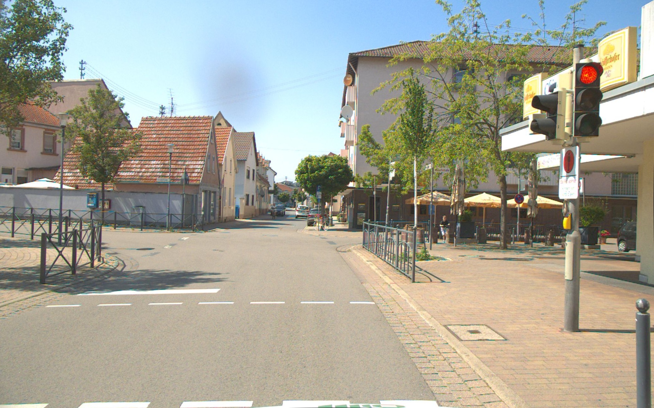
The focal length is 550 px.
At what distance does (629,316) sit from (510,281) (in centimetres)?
332

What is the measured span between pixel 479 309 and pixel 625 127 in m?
4.24

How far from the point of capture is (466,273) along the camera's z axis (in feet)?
38.7

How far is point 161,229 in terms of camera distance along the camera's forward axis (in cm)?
3066

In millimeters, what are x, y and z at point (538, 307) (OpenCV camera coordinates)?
(2964, 1464, 7896)

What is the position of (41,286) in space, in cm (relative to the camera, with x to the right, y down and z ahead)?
(-534, 150, 1011)

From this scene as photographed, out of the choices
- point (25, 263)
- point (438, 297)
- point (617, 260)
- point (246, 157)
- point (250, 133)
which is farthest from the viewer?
point (250, 133)

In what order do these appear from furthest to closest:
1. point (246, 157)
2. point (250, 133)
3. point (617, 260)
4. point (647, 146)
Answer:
point (250, 133) > point (246, 157) > point (617, 260) > point (647, 146)

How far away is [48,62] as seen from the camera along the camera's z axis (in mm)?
12612

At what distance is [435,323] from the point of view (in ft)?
23.1

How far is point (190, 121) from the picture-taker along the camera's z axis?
40.8 meters

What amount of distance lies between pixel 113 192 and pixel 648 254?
30.6m

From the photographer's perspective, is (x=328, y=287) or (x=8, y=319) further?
(x=328, y=287)

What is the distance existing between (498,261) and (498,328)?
27.4 feet

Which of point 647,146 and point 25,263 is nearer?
point 647,146

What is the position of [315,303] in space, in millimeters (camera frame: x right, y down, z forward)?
(-260, 1482, 8304)

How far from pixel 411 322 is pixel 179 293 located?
4404 mm

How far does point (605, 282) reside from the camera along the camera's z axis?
10.5m

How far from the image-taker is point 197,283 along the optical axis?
10.8 meters

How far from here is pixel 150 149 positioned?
131 ft

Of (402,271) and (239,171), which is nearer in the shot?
(402,271)

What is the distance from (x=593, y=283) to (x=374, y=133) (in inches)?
1214

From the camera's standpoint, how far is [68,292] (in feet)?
32.0
